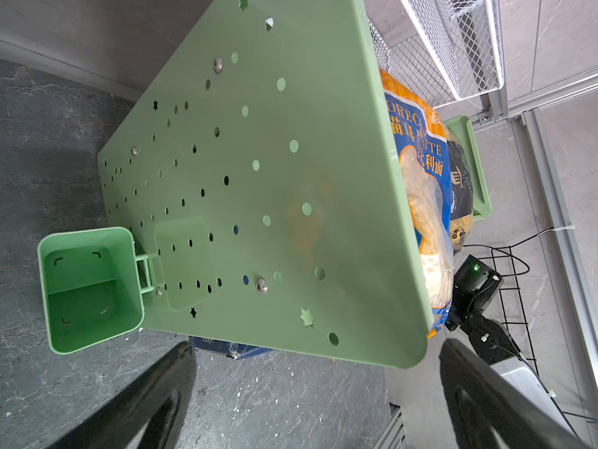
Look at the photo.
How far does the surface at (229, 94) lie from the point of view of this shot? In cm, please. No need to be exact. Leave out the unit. 15
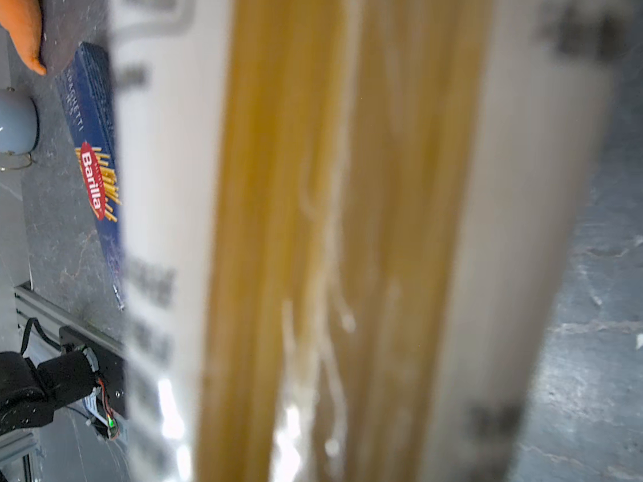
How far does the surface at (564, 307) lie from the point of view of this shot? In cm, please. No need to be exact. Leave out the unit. 21
